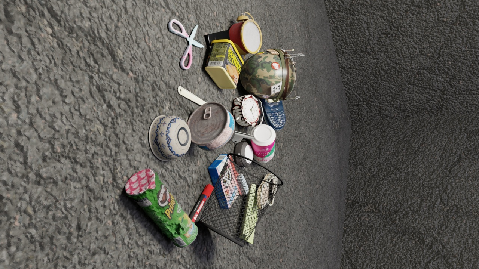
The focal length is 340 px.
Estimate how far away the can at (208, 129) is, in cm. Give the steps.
Edge pixels: (186, 122), (235, 122)
True span parallel to the image plane ≈ 13.2 cm
Span in pixels = 235 - 186 = 49 px
Depth = focal length × true span / span in pixels = 340 × 13.2 / 49 = 91.6 cm
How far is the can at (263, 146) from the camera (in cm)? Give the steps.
Edge pixels: (264, 124), (261, 163)
True span parallel to the image plane ≈ 14.4 cm
Span in pixels = √((264 - 261)² + (163 - 124)²) = 39 px
Depth = focal length × true span / span in pixels = 340 × 14.4 / 39 = 125.5 cm
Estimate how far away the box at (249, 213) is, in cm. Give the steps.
Edge pixels: (255, 185), (245, 240)
True span parallel to the image plane ≈ 20.4 cm
Span in pixels = √((255 - 245)² + (240 - 185)²) = 56 px
Depth = focal length × true span / span in pixels = 340 × 20.4 / 56 = 123.9 cm
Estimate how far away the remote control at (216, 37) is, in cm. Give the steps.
Edge pixels: (205, 41), (229, 34)
True span parallel to the image plane ≈ 8.1 cm
Span in pixels = √((229 - 205)² + (41 - 34)²) = 25 px
Depth = focal length × true span / span in pixels = 340 × 8.1 / 25 = 110.2 cm
